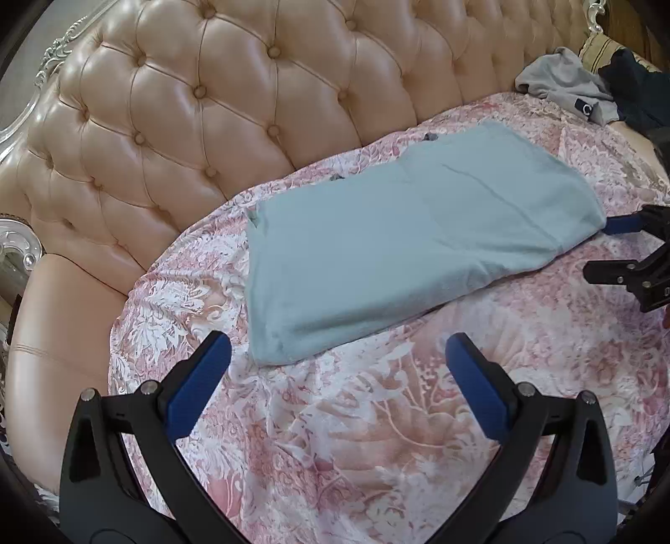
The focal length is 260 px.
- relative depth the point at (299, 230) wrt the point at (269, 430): 10.0 cm.
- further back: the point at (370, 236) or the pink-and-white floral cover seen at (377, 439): The point at (370, 236).
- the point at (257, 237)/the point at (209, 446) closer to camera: The point at (209, 446).
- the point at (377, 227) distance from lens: 25.3 cm.
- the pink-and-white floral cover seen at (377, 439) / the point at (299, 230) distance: 21.7 cm.
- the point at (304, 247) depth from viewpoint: 26.0 cm.
